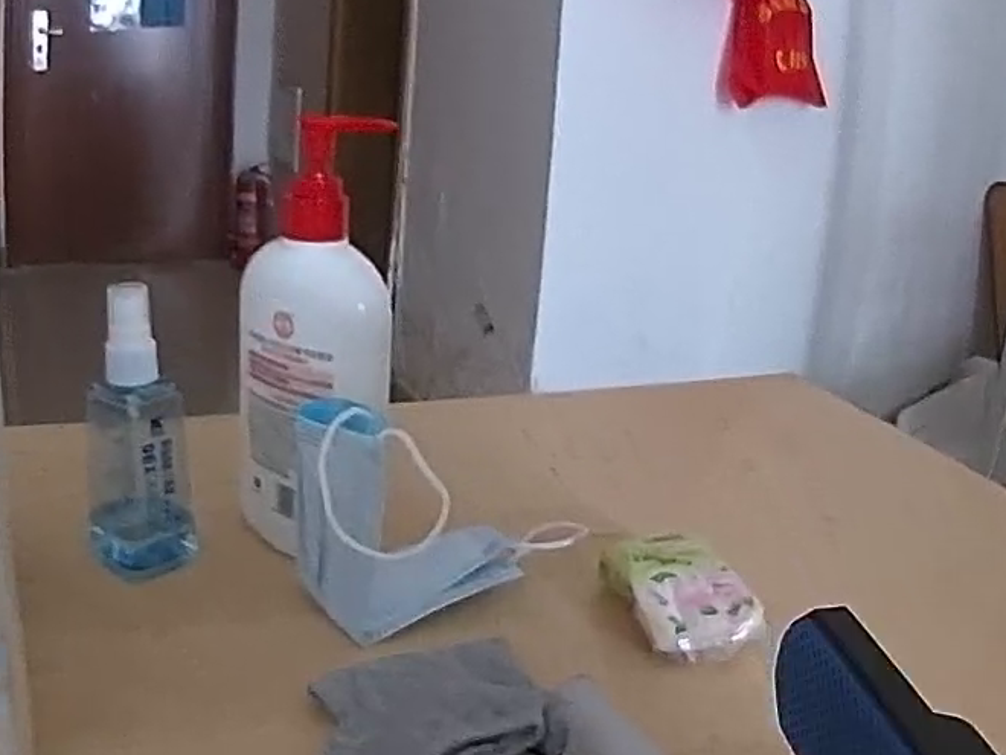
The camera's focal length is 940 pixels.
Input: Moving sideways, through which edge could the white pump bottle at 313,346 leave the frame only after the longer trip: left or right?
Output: Right
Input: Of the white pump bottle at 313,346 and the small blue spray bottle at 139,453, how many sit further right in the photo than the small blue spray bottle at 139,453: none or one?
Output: One
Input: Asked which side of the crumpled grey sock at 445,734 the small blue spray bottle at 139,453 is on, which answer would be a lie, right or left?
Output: Right
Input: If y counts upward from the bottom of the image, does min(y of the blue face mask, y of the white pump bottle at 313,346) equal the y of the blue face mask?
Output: Yes
